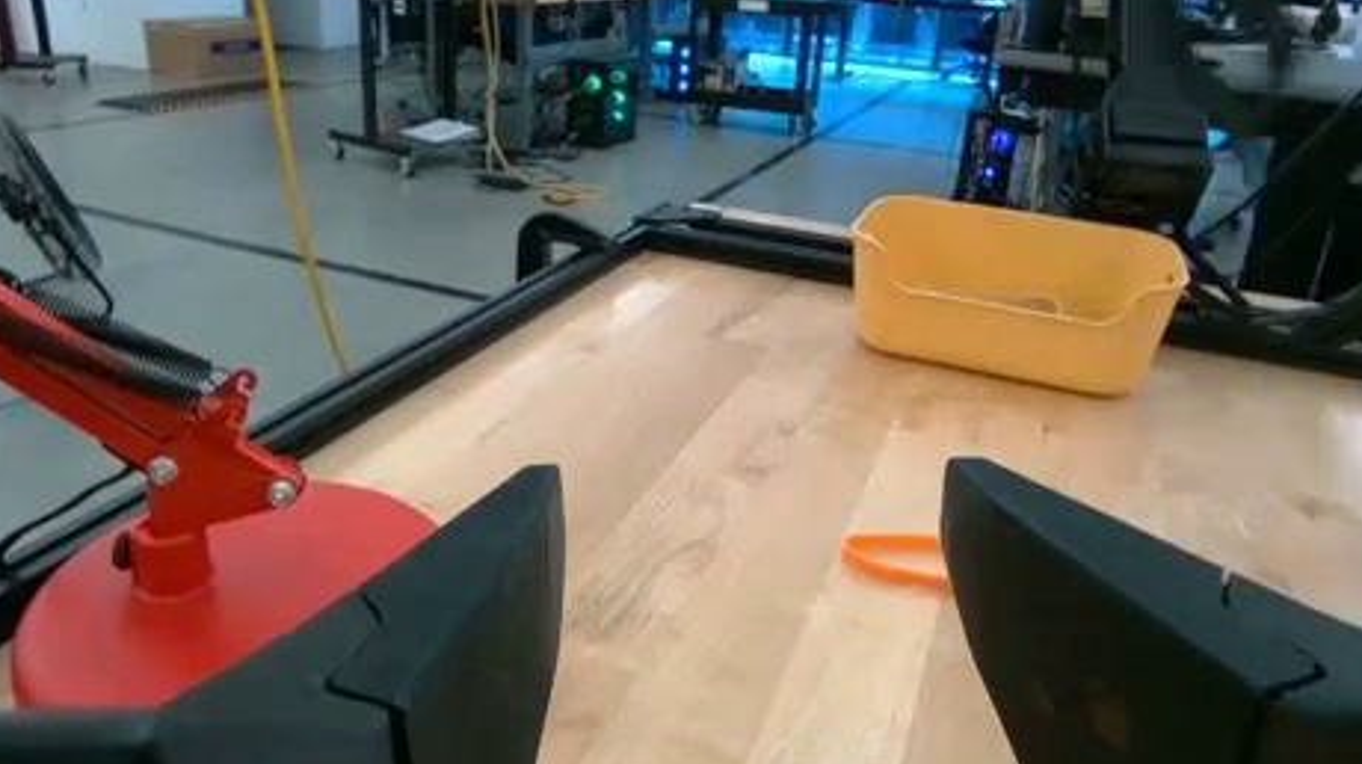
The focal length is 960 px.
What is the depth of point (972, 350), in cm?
60.2
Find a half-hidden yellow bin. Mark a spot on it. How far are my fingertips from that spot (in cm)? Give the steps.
Where the fingertips would meet: at (748, 491), depth: about 11.0 cm
Half-hidden yellow bin: at (1037, 279), depth: about 69.4 cm
Ahead = object depth - fingertip depth = 69.4 - 11.0 = 58.4 cm
Right of the fingertips: about 26.4 cm
Down from the fingertips: about -5.1 cm
Total distance = sqrt(ahead^2 + right^2 + down^2) = sqrt(58.4^2 + 26.4^2 + (-5.1)^2) = 64.3 cm
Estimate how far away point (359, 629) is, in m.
0.067
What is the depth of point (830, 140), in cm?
471.6
